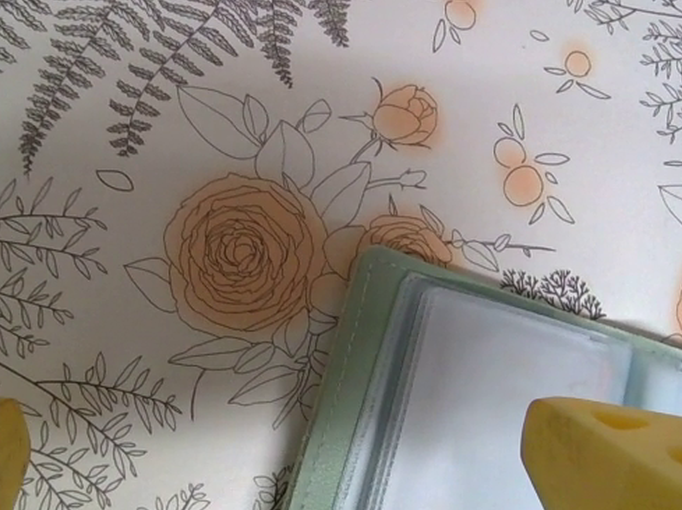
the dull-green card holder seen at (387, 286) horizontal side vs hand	right
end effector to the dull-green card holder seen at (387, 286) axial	5.0 centimeters
